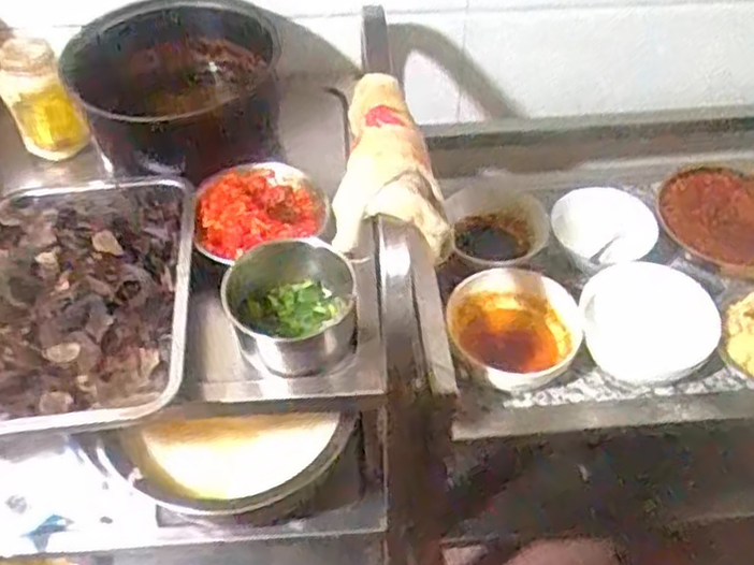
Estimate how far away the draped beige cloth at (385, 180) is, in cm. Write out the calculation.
Edges: (355, 83), (355, 248)
Physical size ~ 15.4 cm
Apparent size = 248 - 83 = 165 px
Focal length ~ 790 px
Distance from the camera = focal length * physical size / apparent size = 790 * 15.4 / 165 = 73.7 cm
